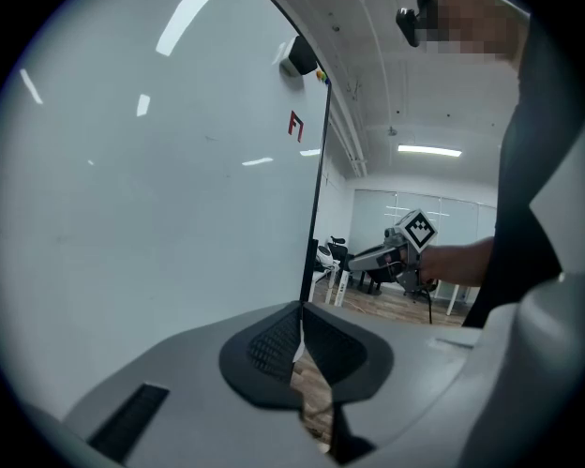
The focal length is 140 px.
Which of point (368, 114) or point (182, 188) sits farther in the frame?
point (368, 114)

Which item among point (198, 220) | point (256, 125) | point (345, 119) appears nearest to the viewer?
point (198, 220)

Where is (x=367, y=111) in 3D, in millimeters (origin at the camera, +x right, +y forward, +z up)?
(1466, 2037, 2417)

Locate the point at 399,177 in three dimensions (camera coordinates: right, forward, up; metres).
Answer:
(2.656, 2.856, 1.399)

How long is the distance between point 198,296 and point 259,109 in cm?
28.6

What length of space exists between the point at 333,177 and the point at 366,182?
113.0 cm

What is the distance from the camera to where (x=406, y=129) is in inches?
84.08

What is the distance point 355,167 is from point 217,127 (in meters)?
3.40

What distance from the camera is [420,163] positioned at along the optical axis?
2.54 metres

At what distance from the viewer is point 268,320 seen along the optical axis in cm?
8.0

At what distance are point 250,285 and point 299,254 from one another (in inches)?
6.31

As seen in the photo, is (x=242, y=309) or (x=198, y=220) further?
(x=242, y=309)

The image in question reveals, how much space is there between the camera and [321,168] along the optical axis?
0.39m

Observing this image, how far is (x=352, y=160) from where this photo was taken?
8.626 feet

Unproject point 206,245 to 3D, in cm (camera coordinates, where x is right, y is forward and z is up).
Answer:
(-10.5, 15.9, -1.4)

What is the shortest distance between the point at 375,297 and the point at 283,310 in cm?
314.0

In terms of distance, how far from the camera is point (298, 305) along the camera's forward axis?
100 mm

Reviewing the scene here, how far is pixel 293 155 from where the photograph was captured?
0.27 meters

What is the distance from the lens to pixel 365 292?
105.64 inches

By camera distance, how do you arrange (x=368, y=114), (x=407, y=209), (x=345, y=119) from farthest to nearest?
(x=407, y=209), (x=368, y=114), (x=345, y=119)

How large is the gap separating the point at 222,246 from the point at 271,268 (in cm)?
11.9

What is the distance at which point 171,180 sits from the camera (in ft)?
0.37

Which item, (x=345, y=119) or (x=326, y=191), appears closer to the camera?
(x=345, y=119)
